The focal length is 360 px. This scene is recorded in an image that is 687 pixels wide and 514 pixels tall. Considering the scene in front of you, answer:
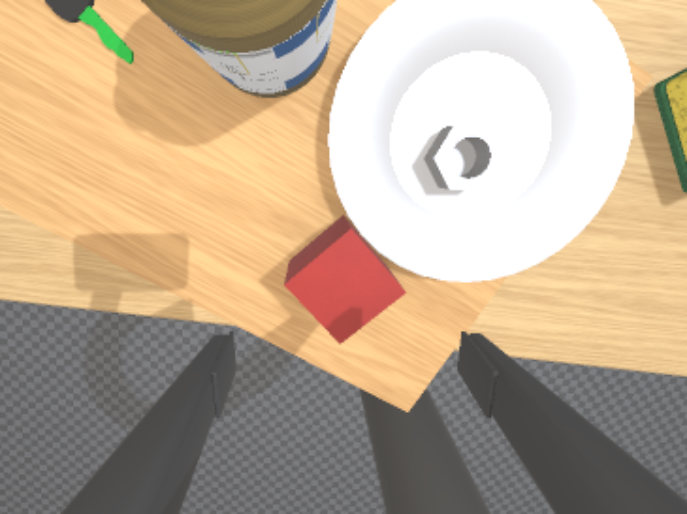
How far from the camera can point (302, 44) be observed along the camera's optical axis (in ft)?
0.39

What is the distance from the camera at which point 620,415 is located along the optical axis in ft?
4.03

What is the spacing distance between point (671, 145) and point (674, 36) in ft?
0.18

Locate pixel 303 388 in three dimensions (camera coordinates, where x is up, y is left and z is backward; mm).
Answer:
(-402, 133, -1102)

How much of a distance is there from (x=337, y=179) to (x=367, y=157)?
0.067ft

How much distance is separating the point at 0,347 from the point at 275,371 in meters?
0.82

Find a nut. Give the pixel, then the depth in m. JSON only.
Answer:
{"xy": [482, 160], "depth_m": 0.195}

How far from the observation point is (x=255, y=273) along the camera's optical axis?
8.35 inches

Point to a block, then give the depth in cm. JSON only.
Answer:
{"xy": [341, 281], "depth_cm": 17.4}

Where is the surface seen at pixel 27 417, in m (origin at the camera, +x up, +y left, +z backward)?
(-0.499, 0.995, -1.040)

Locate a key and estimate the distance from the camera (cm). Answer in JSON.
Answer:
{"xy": [79, 6], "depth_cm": 16.2}

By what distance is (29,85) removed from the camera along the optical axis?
17.2 centimetres

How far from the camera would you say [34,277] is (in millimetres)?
199

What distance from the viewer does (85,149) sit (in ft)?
0.60

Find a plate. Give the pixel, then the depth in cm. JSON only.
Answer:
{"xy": [482, 72], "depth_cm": 19.1}

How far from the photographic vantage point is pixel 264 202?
0.20 metres

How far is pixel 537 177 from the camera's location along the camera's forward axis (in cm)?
20.9
